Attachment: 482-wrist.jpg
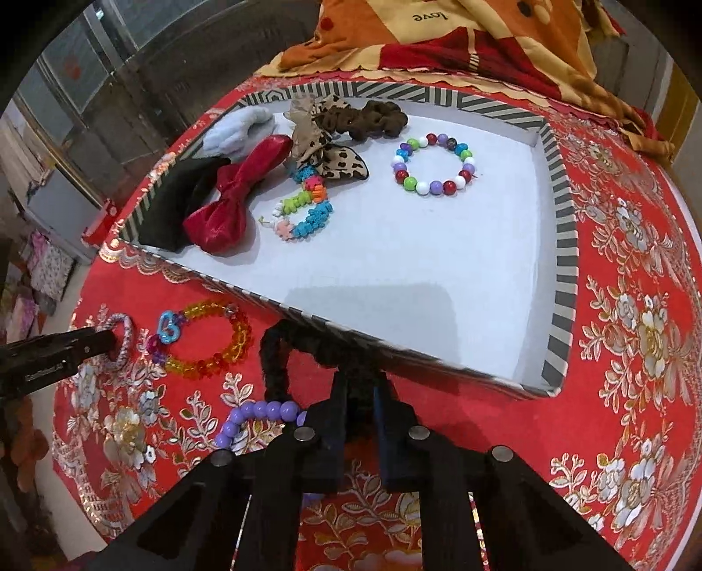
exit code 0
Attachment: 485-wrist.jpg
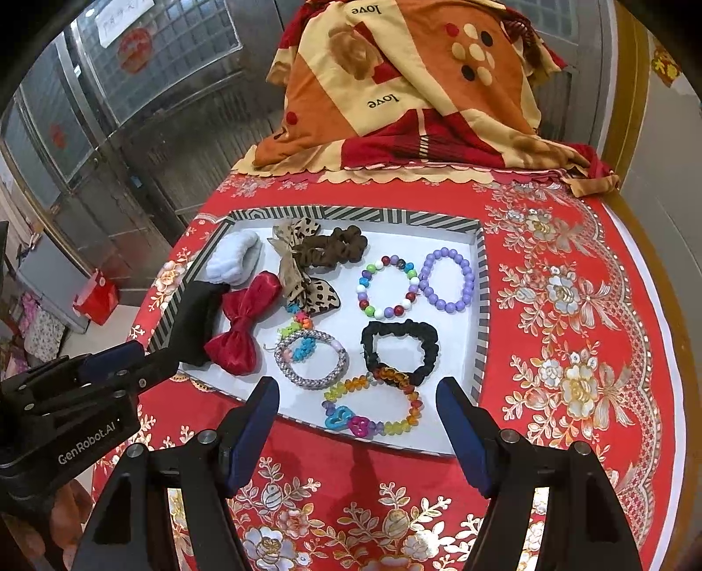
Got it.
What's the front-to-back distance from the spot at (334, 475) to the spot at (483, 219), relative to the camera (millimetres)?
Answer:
116
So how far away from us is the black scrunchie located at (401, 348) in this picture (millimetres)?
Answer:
229
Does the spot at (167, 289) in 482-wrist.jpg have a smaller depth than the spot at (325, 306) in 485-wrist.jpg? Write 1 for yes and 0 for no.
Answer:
1
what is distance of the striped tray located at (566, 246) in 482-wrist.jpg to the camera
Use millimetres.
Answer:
105
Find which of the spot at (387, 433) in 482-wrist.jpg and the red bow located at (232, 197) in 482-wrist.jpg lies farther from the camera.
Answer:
red bow located at (232, 197) in 482-wrist.jpg
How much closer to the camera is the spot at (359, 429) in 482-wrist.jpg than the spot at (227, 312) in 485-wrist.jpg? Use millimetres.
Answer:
145
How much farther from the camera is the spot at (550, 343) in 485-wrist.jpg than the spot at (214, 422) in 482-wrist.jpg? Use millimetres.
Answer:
73
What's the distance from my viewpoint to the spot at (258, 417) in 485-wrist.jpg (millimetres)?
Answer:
86
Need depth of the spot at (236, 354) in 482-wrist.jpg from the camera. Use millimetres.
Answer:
141
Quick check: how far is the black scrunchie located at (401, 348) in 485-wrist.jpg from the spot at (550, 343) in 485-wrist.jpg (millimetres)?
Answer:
147
